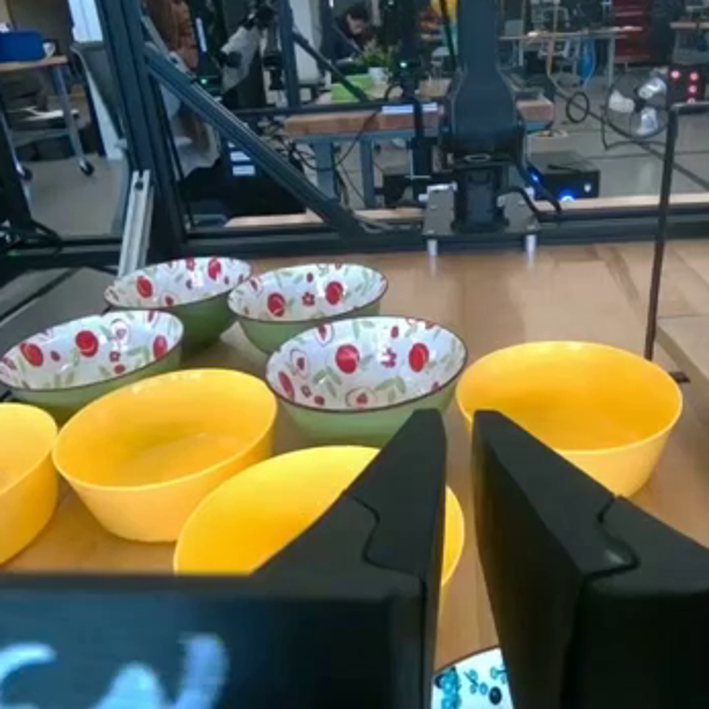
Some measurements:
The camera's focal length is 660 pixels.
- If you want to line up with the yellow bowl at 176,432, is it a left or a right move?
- Left, that's it.
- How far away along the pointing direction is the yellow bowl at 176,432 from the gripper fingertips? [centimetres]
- About 27.7 centimetres, forward only.
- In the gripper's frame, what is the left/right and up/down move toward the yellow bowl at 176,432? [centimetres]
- It's 14.9 centimetres to the left and 15.0 centimetres down in the gripper's frame.
